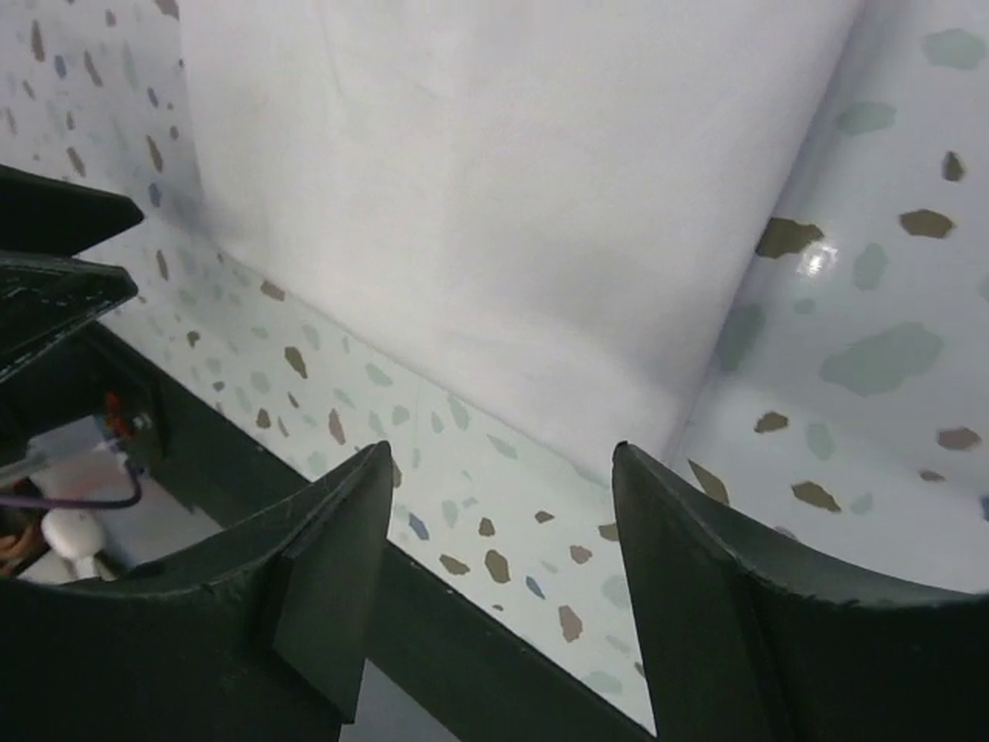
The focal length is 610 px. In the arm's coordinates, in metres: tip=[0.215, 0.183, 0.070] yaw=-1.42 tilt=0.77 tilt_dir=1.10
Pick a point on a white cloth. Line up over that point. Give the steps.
White cloth: pixel (523, 192)
Where the gripper would land: (629, 364)
Gap right in the image ≈ -0.042 m
Gap up in the image ≈ 0.050 m
Image right, in the arm's axes = (cos(yaw), sin(yaw)) = (cos(-1.42), sin(-1.42)) = (0.150, -0.989)
Image up, in the arm's axes = (-sin(yaw), cos(yaw)) = (0.989, 0.150)
Move = gap right × image right + gap up × image up = -0.042 × (0.150, -0.989) + 0.050 × (0.989, 0.150) = (0.043, 0.049) m
Target = tip + move = (0.215, 0.183) + (0.043, 0.049) = (0.258, 0.232) m
Distance to move = √(0.043² + 0.049²) = 0.065 m
Already lined up (within 0.02 m)? 0.065 ≥ 0.02, so no
